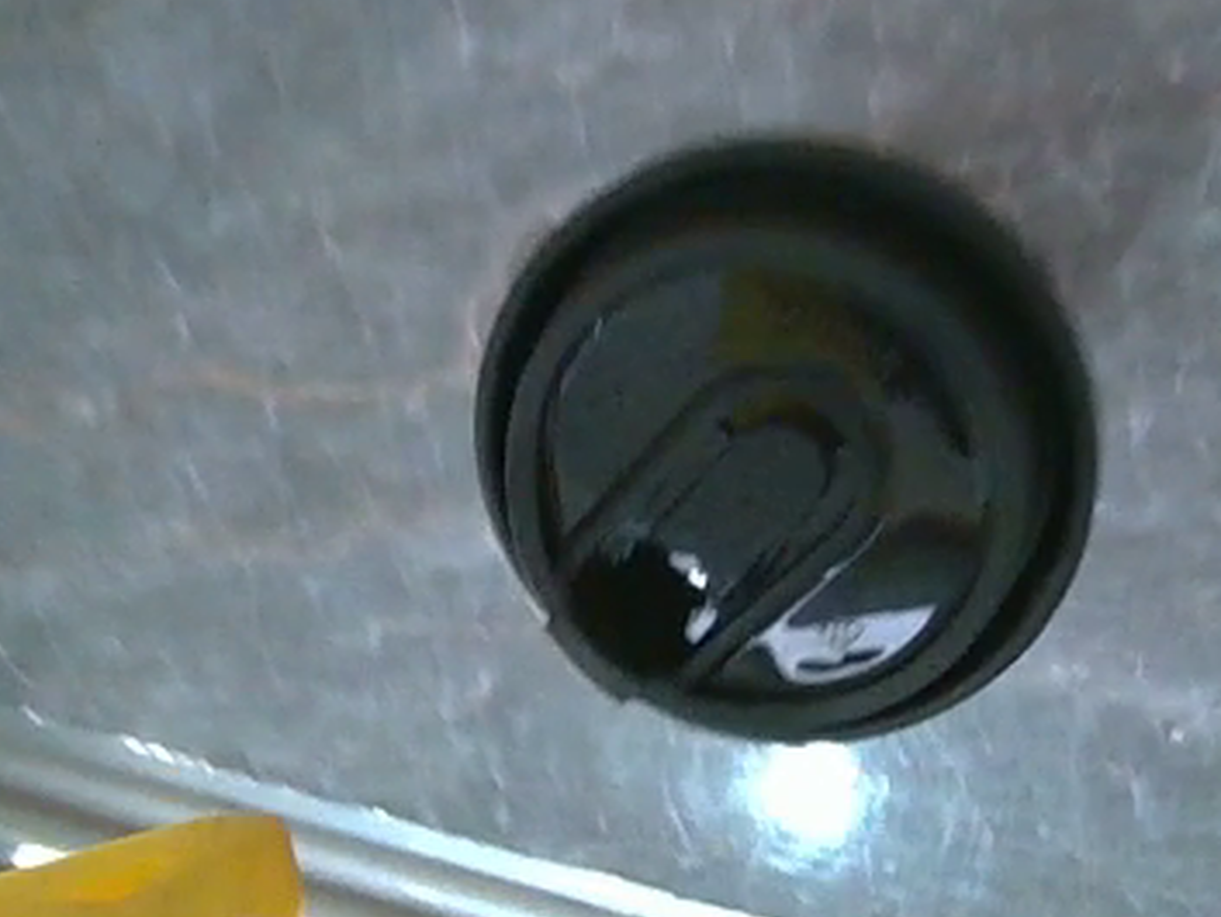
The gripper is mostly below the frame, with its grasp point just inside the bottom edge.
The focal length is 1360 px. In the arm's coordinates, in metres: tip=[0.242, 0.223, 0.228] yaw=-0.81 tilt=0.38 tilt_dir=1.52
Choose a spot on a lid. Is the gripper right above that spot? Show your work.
Lid: pixel (790, 465)
Going straight down, the gripper lands at: (985, 525)
Error right in the picture: about -0.026 m
Error up in the picture: about 0.007 m
Picture right, in the arm's axes = (cos(yaw), sin(yaw)) = (cos(-0.81), sin(-0.81)) = (0.689, -0.724)
Picture up, in the arm's axes = (-sin(yaw), cos(yaw)) = (0.724, 0.689)
Move = error right * picture right + error up * picture up = -0.026 * (0.689, -0.724) + 0.007 * (0.724, 0.689) = (-0.013, 0.024) m
Target = tip + move = (0.242, 0.223) + (-0.013, 0.024) = (0.229, 0.247) m
Distance to move = sqrt((-0.013)^2 + 0.024^2) = 0.027 m
Lined up (within 0.02 m)? 0.027 >= 0.02, so no
